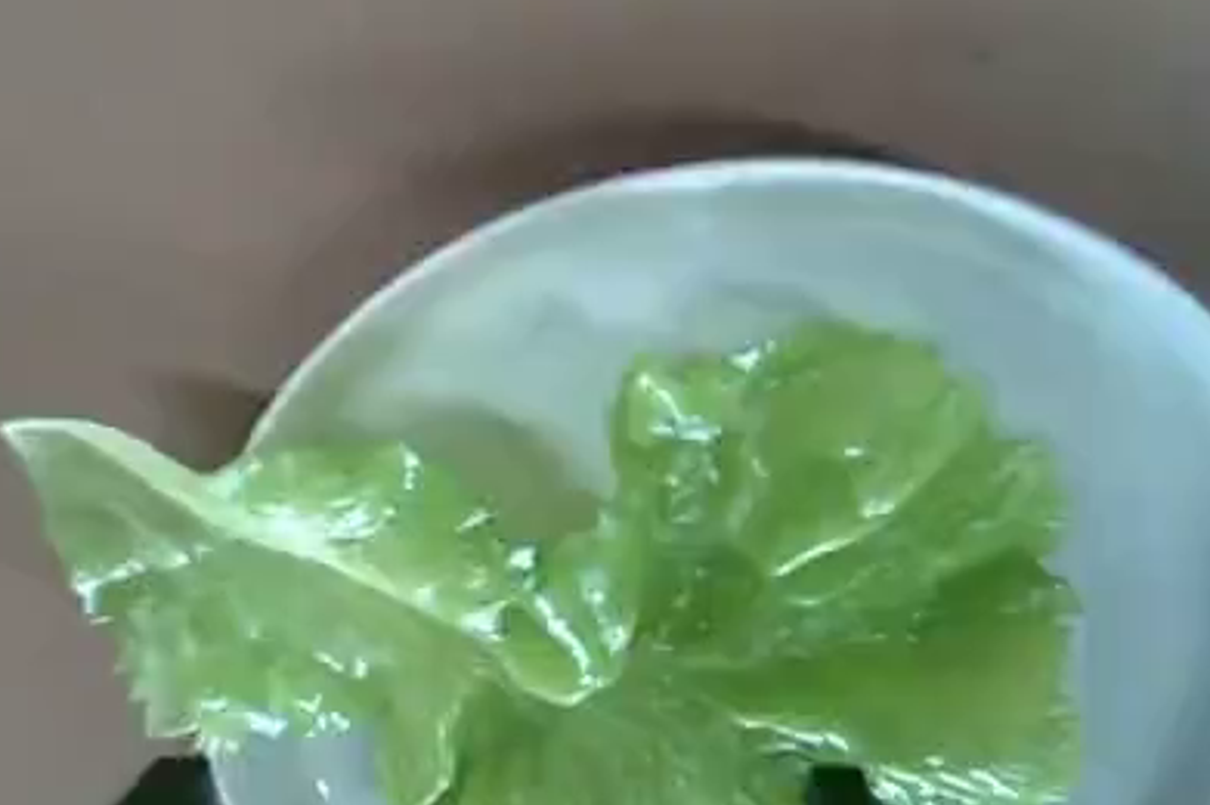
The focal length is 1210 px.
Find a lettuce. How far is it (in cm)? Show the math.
Location: (809, 577)
Endpoints: (153, 730), (1072, 617)
Size in pixels = √((1072 − 153)² + (730 − 617)²) = 926 px
Physical size ≈ 14.4 cm
Distance = focal length × physical size / size in pixels = 1210 × 14.4 / 926 = 18.8 cm
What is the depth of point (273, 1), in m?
0.171
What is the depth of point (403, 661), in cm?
19.1
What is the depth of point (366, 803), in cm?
21.6
